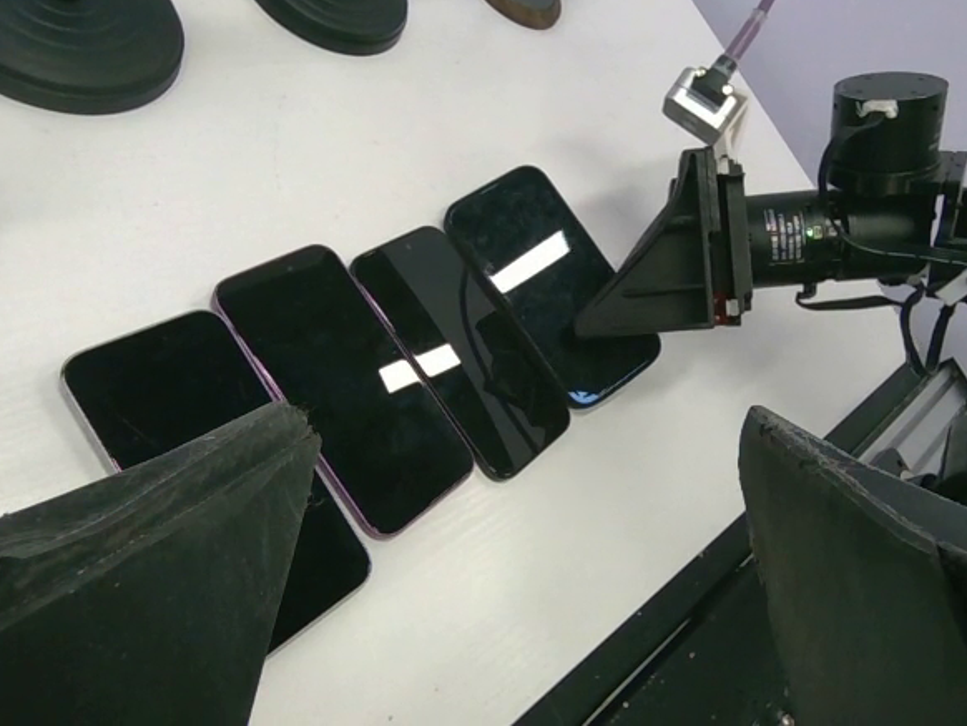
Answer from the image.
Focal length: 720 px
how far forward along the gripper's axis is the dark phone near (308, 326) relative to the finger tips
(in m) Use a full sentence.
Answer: Measured along the approach axis, the fingertips are short of the dark phone near (308, 326) by 0.146 metres.
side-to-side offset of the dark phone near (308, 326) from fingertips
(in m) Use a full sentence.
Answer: The lateral shift required before the jaws line up with the dark phone near (308, 326) is 0.114 metres to the left.
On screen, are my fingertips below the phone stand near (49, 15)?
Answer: Yep.
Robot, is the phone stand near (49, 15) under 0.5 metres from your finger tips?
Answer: Yep.
